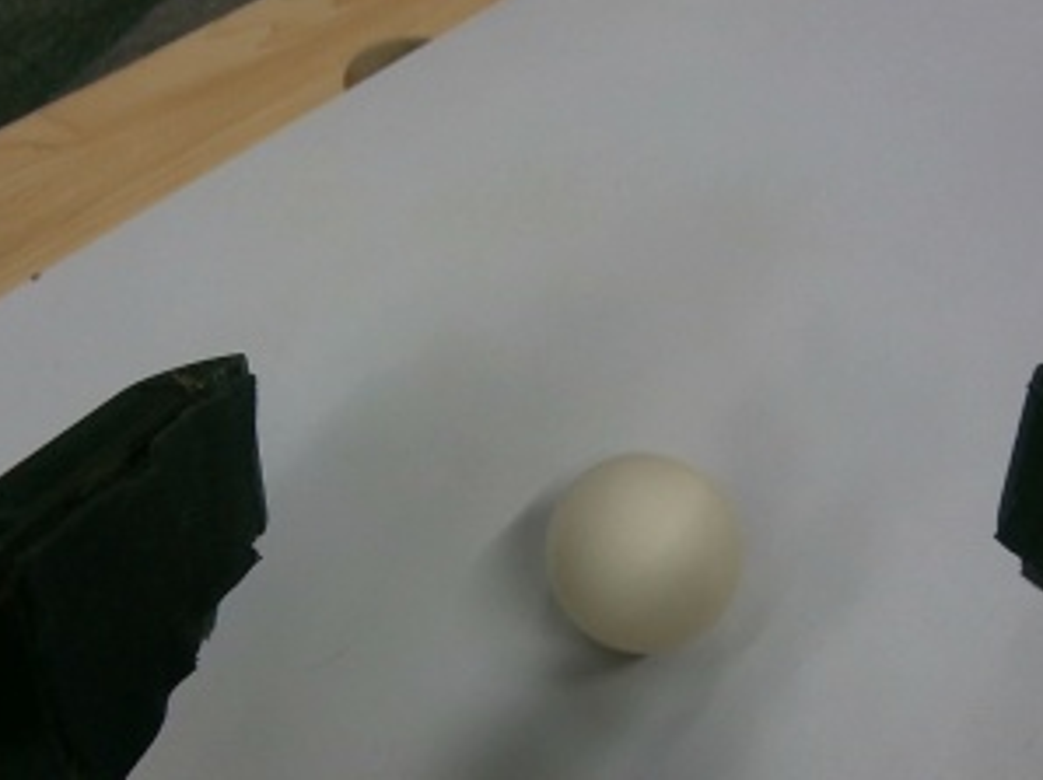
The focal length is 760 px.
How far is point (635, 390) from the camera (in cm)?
20.0
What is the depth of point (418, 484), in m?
0.18
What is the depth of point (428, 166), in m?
0.24
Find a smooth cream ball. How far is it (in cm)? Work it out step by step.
Position in the image: (645, 529)
Edge pixels: (644, 456), (644, 652)
Apparent size = 652 - 456 = 196 px
Physical size ≈ 3.7 cm
Depth = focal length * physical size / apparent size = 760 * 3.7 / 196 = 14.3 cm
